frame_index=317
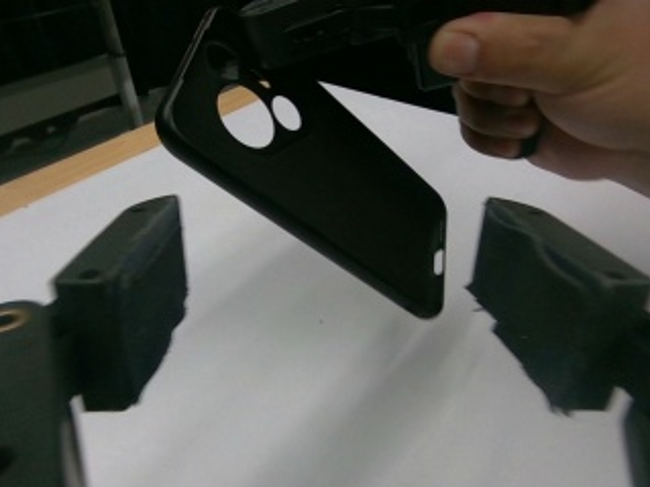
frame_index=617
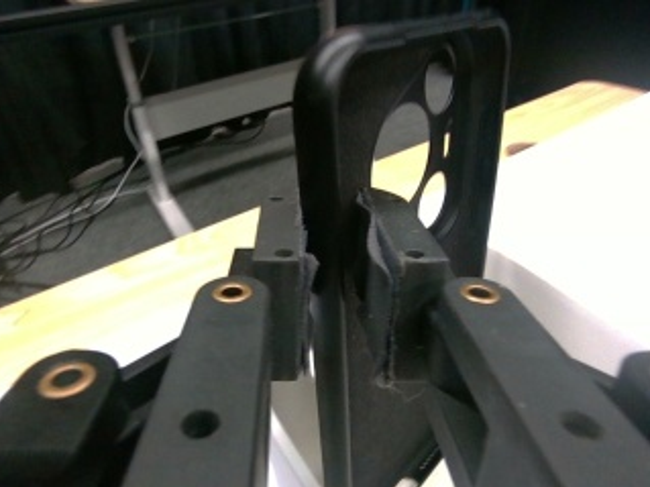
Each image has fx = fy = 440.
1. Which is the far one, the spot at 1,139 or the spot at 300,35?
The spot at 300,35.
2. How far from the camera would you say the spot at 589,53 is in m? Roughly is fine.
1.27 meters.
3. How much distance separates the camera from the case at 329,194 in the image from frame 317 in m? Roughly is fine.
0.20 meters.
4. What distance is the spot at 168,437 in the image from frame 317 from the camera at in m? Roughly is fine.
0.22 meters.
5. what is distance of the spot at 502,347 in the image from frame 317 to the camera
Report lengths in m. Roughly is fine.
0.27 meters.
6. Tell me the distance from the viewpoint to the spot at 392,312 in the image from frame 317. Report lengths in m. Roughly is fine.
0.29 meters.
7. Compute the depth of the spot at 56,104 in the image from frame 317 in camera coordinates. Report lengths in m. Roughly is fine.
1.57 meters.
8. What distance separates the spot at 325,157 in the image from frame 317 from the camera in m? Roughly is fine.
0.20 meters.
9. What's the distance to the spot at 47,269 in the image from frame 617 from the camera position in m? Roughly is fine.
1.37 meters.
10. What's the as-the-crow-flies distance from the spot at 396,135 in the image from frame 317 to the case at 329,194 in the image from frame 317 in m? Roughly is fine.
0.32 meters.
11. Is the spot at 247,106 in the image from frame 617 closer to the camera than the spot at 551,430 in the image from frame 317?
No.
